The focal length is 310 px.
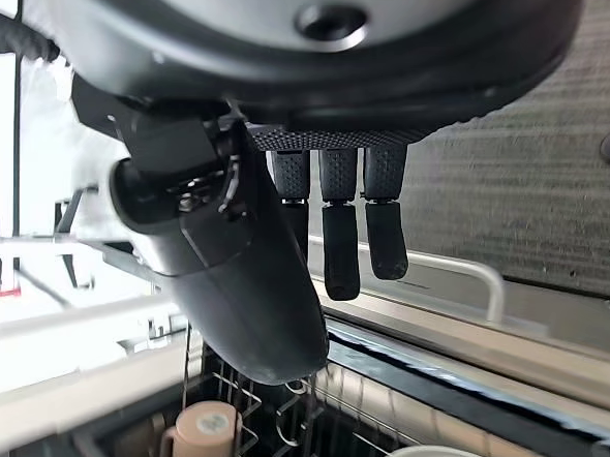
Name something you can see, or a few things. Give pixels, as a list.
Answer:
- beige cup (203,435)

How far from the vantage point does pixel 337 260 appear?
0.482ft

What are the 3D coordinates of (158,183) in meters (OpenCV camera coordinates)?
(-0.029, -0.009, 0.062)

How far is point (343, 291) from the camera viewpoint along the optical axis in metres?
0.147

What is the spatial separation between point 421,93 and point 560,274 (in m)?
0.683

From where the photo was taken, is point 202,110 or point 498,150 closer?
point 202,110

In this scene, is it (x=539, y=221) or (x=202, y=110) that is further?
(x=539, y=221)

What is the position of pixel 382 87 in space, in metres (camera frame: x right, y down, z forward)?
(0.013, -0.023, 0.052)

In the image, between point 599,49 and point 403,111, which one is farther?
point 599,49

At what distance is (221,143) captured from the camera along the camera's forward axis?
2.39 inches

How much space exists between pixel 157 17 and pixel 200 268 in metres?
0.043

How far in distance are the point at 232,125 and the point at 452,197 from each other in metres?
0.682

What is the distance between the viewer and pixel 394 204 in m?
0.153

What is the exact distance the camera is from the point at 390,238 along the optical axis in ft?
0.496

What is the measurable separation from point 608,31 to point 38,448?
0.982 meters

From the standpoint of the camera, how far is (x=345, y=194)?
14.7cm

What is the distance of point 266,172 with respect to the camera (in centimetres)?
7.1

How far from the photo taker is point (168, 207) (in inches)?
2.38
